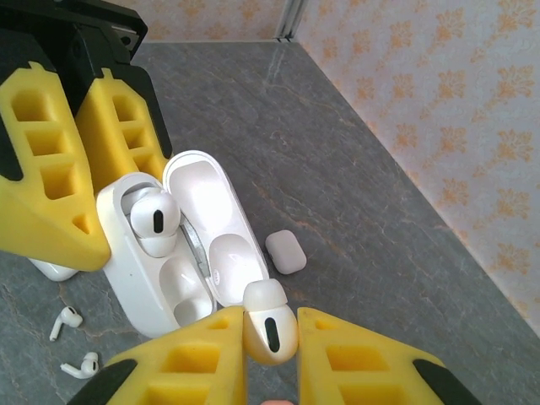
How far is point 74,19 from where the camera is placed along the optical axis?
11.9 centimetres

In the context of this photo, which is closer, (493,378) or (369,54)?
(493,378)

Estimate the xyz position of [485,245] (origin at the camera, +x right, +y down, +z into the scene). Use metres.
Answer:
(0.375, 0.080, 0.577)

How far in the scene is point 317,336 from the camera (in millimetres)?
73

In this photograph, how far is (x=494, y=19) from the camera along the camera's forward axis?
0.492 metres

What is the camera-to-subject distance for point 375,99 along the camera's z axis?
0.698 meters

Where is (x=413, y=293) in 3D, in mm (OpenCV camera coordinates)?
(209, 139, 489)

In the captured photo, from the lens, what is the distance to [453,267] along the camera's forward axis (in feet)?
1.789

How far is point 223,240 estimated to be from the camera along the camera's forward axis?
114mm

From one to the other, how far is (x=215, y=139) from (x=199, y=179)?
44.3 cm

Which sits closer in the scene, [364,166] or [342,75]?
[364,166]

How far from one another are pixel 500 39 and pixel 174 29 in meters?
0.621

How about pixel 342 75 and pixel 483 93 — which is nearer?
pixel 483 93

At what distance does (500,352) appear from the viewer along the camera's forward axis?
478 mm

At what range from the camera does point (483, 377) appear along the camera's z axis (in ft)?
1.459

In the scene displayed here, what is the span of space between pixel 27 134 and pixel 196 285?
0.069 m

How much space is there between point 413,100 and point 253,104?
12.05 inches

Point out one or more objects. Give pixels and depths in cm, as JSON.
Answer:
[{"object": "glossy white earbud", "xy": [270, 325], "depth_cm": 8.5}]
